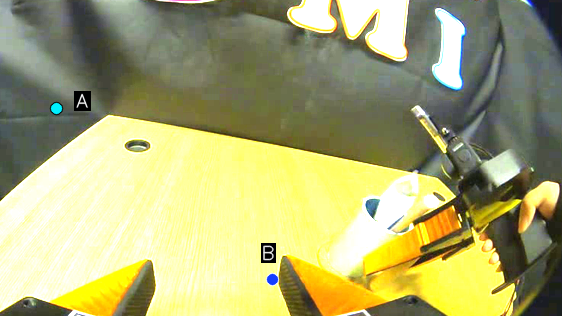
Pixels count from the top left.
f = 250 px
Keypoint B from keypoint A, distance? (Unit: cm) 62.7 cm
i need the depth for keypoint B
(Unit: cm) 26.9 cm
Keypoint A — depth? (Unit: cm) 39.0 cm
